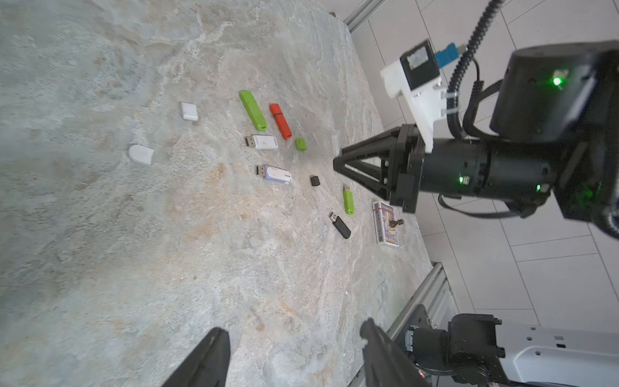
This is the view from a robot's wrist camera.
Comparing the black drive at 341,226 and the card box at 384,223, the more distant object is the card box.
From the viewpoint of this photo, the uncapped green drive at 349,200 is 44.7 centimetres away.
In this image, the depth of pixel 324,248 is roughly 37.3 centimetres.
